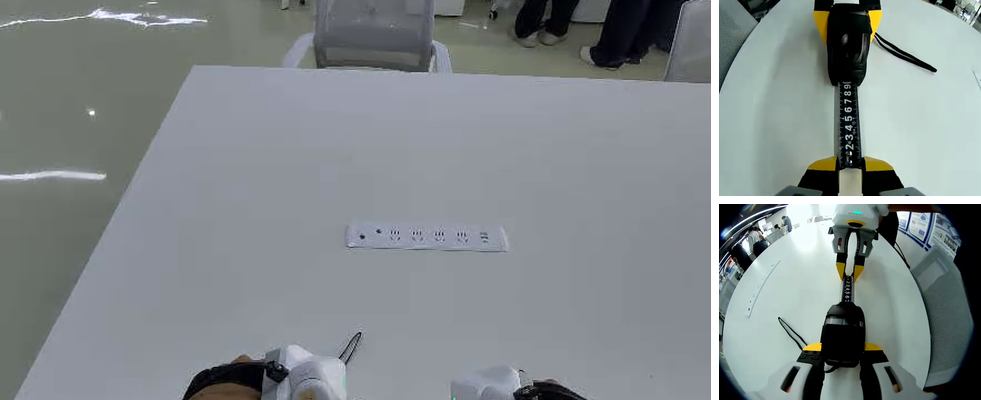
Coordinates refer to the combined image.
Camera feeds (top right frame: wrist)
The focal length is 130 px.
Question: What distance is the tape measure at column 848, row 46 from the camera at? Tell me briefly.
Answer: Roughly 12cm from the viewpoint.

Question: Give the depth of the surface at column 795, row 68 relative to the camera. Tell me briefly.
Answer: It's roughly 17cm from the lens.

Question: Say whether the surface at column 866, row 7 is located less than 5cm from the camera that shot this. Yes or no?
Answer: No.

Question: What's nearer the camera in this picture, the surface at column 949, row 39 or the surface at column 762, row 71? Tell me briefly.
Answer: The surface at column 762, row 71 is nearer the lens.

Question: Tell me the distance from the viewpoint to the surface at column 757, row 51. Tell me briefly.
Answer: Its depth is about 19cm.

Question: In this picture, how far from the camera is the surface at column 783, row 94? Tell me briefly.
Answer: It's about 15cm away.

